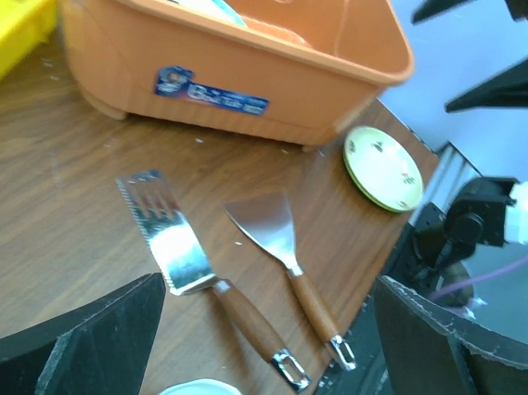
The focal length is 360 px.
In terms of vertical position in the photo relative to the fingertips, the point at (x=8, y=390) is further down.
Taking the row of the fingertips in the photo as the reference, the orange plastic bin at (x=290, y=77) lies above it.
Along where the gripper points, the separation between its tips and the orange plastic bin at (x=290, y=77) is 271 millimeters.
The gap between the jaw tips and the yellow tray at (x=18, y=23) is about 367 millimeters.
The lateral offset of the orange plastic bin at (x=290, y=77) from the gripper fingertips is 14 millimeters to the right.
